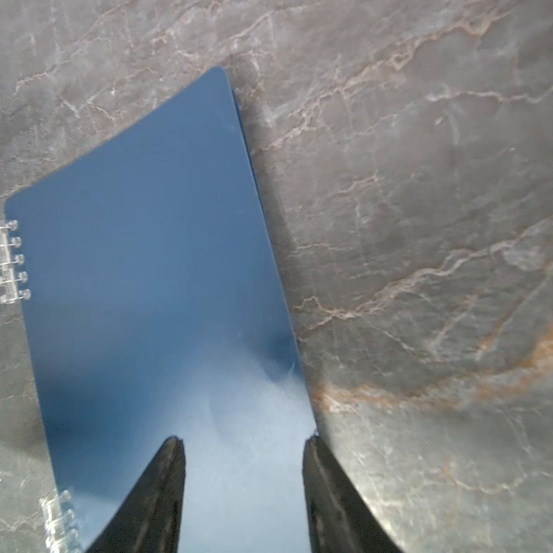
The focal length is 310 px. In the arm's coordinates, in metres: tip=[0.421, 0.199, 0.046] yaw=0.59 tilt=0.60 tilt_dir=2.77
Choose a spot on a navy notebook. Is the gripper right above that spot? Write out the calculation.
Navy notebook: at (161, 340)
Spot straight below the gripper: (274, 409)
Gap right in the image: about -0.054 m
Gap up in the image: about 0.022 m
Image right, in the arm's axes = (cos(yaw), sin(yaw)) = (cos(0.59), sin(0.59)) = (0.831, 0.556)
Image up, in the arm's axes = (-sin(yaw), cos(yaw)) = (-0.556, 0.831)
Move = gap right * image right + gap up * image up = -0.054 * (0.831, 0.556) + 0.022 * (-0.556, 0.831) = (-0.057, -0.012) m
Goal = tip + move = (0.421, 0.199) + (-0.057, -0.012) = (0.364, 0.187) m
Distance to move = sqrt((-0.057)^2 + (-0.012)^2) = 0.058 m
Lined up (within 0.02 m)? 0.058 >= 0.02, so no
